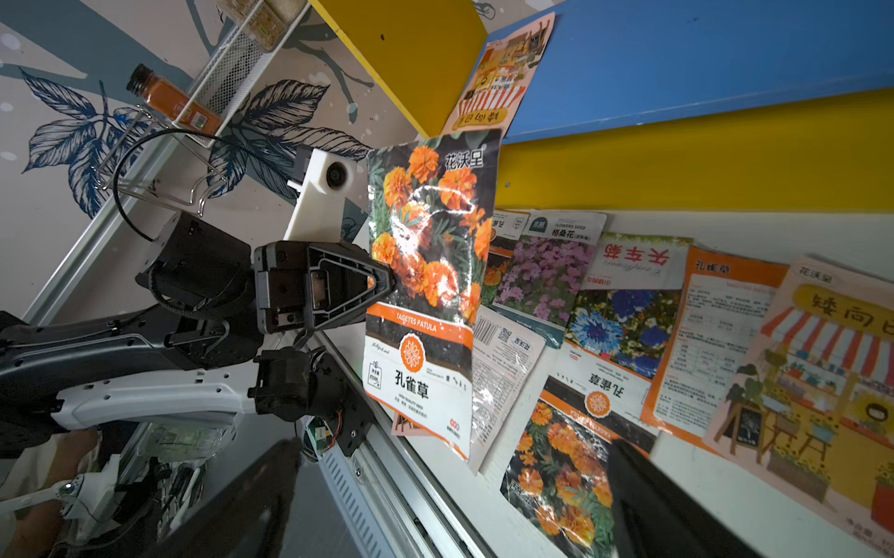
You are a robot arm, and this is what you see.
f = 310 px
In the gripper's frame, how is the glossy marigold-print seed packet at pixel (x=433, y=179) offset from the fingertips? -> 1.1 cm left, 5.1 cm up, 13.4 cm forward
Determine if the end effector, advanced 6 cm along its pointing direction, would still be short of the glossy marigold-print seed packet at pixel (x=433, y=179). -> Yes
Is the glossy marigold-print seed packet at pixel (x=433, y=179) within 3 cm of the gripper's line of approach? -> No
